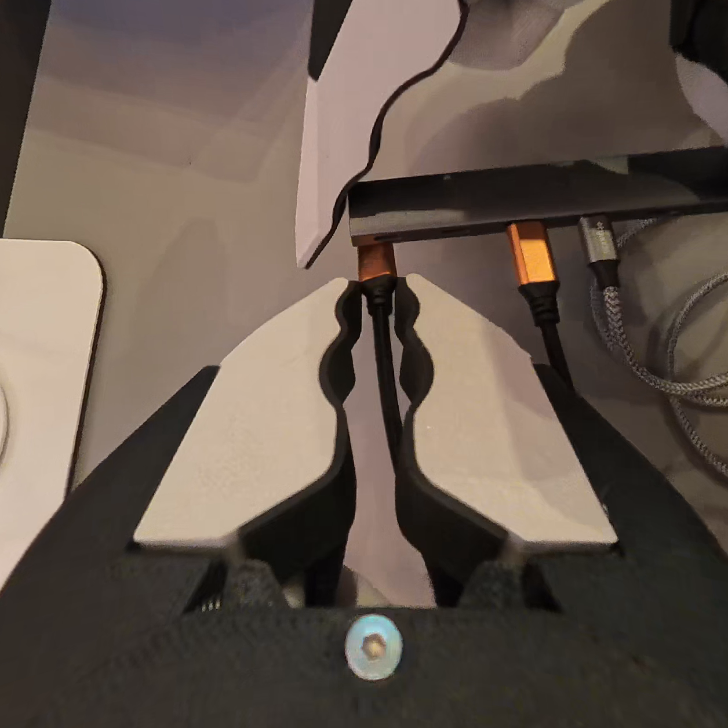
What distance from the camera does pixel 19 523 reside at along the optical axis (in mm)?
264

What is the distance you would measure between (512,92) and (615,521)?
22.1 centimetres

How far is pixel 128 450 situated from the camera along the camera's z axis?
0.257 feet

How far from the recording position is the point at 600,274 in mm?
134

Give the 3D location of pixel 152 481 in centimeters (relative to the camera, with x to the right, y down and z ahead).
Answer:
(-3.2, 1.7, 7.3)

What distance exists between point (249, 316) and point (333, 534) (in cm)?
18.2

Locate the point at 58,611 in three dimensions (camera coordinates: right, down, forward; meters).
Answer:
(-0.036, 0.029, 0.059)

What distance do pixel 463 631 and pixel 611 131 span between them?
0.23 m

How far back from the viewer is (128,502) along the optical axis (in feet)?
0.23

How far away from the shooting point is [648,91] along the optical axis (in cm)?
20.3

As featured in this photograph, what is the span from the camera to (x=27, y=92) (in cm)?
29.1

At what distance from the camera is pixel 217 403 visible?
8.6cm

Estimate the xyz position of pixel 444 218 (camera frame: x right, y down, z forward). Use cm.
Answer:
(2.5, -4.5, 13.9)

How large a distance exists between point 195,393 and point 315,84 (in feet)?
0.28

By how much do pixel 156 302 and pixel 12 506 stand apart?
0.13 metres

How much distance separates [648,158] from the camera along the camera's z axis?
0.14 metres

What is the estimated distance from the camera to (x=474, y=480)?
0.07 meters
